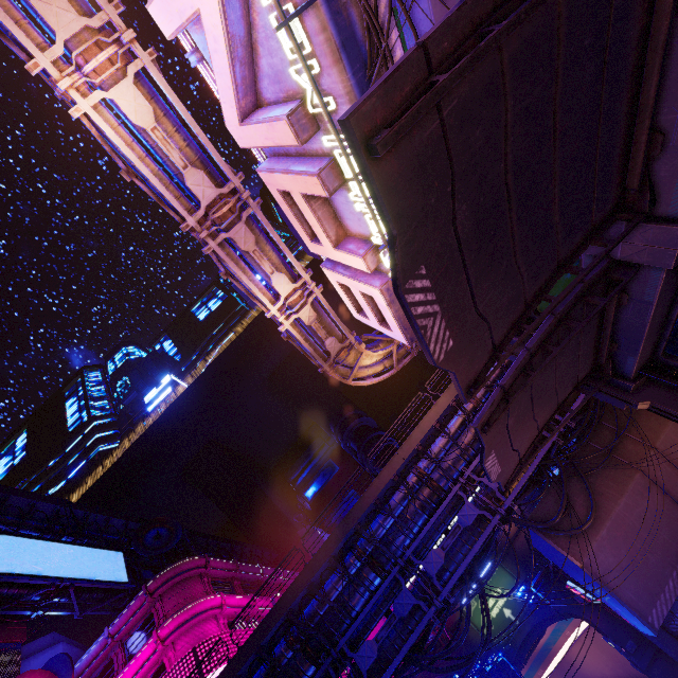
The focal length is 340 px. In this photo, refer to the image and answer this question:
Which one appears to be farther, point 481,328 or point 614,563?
point 614,563

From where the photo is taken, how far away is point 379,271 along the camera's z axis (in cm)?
1135

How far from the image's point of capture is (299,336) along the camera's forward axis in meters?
16.9

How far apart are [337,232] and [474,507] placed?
48.3 feet

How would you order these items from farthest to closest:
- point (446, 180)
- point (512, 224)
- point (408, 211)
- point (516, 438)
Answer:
point (516, 438) > point (512, 224) > point (446, 180) > point (408, 211)

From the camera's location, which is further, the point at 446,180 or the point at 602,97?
the point at 602,97

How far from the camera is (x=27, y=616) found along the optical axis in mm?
61000

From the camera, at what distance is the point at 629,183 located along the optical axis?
4.98 m

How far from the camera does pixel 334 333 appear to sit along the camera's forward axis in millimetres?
19016

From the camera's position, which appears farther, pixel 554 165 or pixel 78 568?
pixel 78 568

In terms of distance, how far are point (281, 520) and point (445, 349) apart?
71.9 metres

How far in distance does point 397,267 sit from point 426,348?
3.72ft

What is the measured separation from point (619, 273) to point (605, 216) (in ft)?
4.84

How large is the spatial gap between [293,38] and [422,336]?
5474 millimetres

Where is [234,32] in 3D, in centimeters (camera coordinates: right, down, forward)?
(-200, -587, 648)

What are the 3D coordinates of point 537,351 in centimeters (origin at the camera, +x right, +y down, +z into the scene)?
(355, 22, 606)

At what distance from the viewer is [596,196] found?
493 cm

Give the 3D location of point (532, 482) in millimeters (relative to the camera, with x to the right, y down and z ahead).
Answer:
(10141, 7529, 17781)

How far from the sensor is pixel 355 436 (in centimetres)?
5928

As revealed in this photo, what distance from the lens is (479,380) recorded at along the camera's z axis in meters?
4.95

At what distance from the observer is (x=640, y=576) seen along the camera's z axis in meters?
16.5

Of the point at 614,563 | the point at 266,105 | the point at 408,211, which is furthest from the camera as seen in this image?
the point at 614,563

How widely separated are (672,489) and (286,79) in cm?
2465
